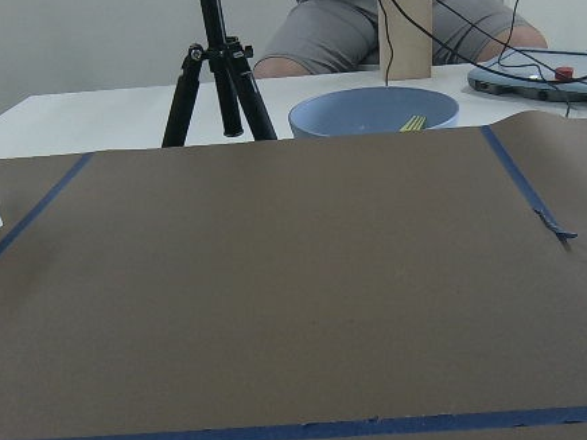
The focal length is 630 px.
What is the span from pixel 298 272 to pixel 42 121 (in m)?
0.89

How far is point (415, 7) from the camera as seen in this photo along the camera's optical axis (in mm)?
1122

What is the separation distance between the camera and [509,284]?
0.37m

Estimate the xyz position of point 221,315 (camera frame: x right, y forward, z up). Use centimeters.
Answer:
(-4.2, 37.1, -5.6)

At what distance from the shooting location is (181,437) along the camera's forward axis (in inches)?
11.30

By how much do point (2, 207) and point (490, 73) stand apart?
81.0 centimetres

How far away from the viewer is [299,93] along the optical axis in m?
1.16

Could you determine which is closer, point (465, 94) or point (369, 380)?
point (369, 380)

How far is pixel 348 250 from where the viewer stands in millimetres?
424

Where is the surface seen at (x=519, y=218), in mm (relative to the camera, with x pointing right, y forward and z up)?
(161, 439, 1)

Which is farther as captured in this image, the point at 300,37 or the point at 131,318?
the point at 300,37

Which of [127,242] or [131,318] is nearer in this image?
[131,318]

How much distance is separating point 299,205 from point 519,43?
940 mm

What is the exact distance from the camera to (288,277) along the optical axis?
40.2 centimetres

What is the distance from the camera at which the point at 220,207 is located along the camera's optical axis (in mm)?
506

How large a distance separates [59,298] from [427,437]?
255mm

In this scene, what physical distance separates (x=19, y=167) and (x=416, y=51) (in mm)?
758

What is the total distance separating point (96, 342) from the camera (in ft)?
1.19

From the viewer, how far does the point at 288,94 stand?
1160mm

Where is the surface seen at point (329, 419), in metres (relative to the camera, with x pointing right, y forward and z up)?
(0.016, 0.286, -0.092)

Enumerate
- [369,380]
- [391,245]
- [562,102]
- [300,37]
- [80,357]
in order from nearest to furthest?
[369,380], [80,357], [391,245], [562,102], [300,37]

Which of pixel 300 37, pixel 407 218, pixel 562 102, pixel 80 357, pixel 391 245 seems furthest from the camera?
pixel 300 37

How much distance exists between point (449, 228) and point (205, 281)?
0.567ft
